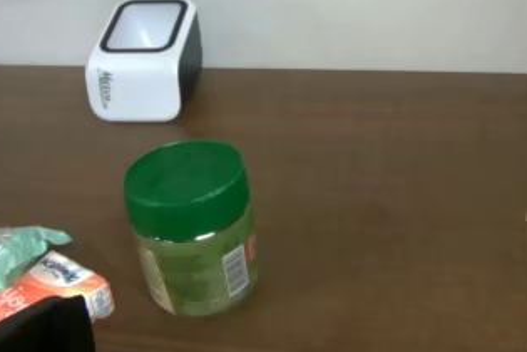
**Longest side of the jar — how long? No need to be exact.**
100 millimetres

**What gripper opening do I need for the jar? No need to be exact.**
63 millimetres

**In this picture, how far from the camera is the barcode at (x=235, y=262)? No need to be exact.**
304 millimetres

